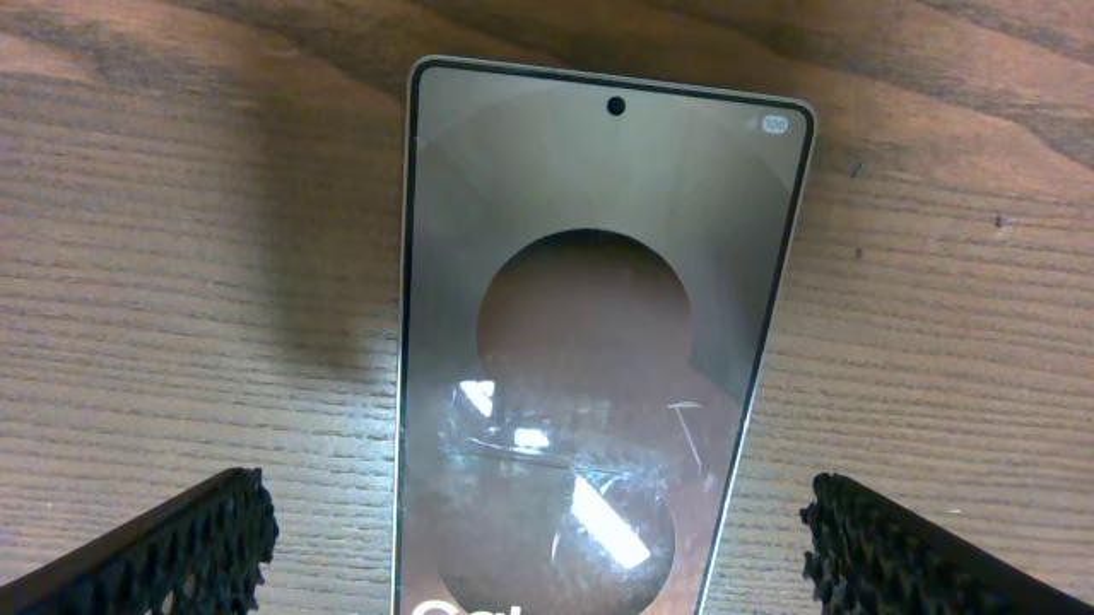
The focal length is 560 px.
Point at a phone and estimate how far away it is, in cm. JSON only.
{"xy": [605, 187], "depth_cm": 11.4}
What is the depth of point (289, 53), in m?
0.11
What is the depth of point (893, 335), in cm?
13.1
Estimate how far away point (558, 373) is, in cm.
12.8
